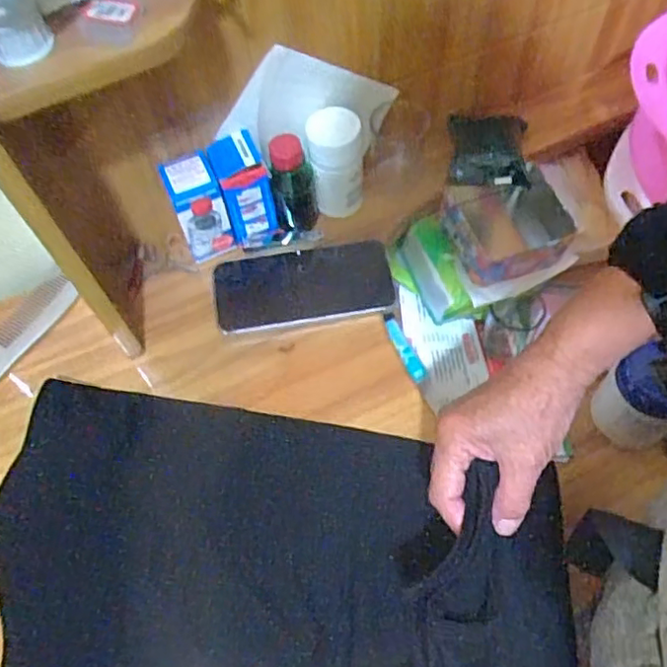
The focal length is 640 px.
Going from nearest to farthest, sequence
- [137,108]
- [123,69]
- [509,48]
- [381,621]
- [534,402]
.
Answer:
1. [123,69]
2. [534,402]
3. [381,621]
4. [137,108]
5. [509,48]

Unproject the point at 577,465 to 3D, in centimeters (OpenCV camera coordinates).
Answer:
(23.0, 12.4, 60.0)

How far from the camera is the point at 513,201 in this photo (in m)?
0.672

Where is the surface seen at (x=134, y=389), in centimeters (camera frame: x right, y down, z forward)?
(-17.0, 4.8, 54.3)

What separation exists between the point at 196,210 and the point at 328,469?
246 mm

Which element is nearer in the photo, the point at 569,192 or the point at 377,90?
the point at 377,90

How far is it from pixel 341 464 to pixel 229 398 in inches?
4.37

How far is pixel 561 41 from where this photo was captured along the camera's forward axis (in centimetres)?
66.0

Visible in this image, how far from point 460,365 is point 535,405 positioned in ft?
0.849

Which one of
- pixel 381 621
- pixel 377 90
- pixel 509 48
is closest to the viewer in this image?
pixel 381 621

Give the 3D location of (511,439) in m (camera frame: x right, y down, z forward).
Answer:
(0.109, 0.065, 0.391)

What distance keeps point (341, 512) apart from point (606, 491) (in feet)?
0.844

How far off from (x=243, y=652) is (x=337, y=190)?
40.2cm

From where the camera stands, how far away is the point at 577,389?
0.386 metres

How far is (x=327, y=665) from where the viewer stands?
44.5 cm

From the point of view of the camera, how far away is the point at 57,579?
1.611 ft

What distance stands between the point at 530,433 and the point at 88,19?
13.58 inches

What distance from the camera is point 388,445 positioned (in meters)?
0.510

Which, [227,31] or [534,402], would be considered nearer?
[534,402]

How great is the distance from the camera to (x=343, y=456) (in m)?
0.511

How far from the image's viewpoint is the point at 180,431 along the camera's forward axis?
1.736ft

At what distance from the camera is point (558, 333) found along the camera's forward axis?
39.0 centimetres
